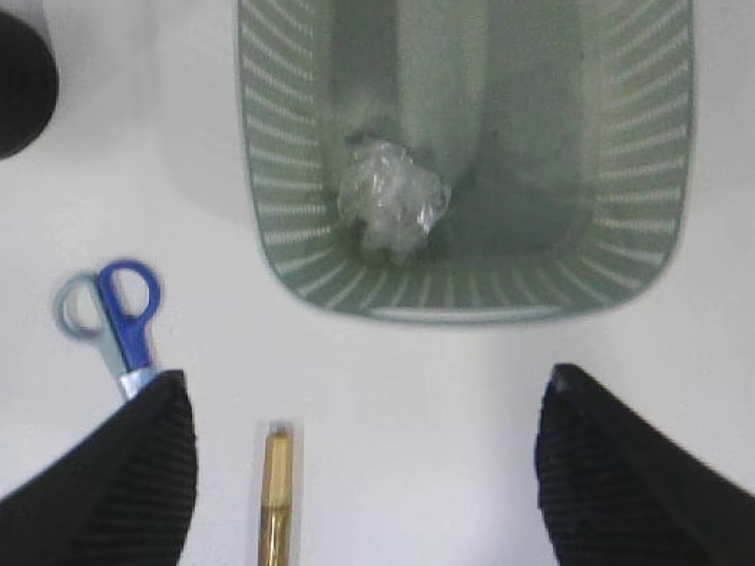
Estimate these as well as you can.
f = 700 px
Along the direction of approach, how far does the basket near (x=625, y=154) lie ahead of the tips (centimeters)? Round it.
18 cm
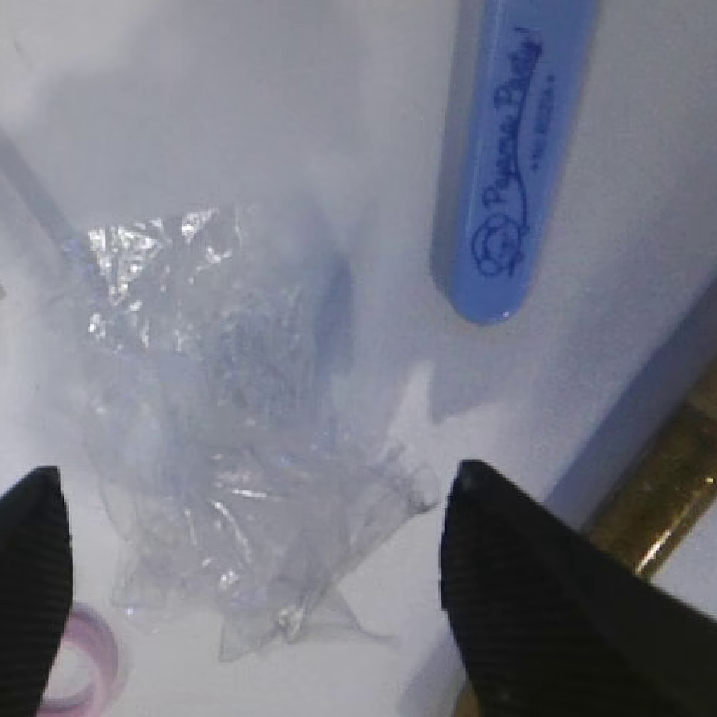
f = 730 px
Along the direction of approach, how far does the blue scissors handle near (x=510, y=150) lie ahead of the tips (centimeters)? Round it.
3 cm
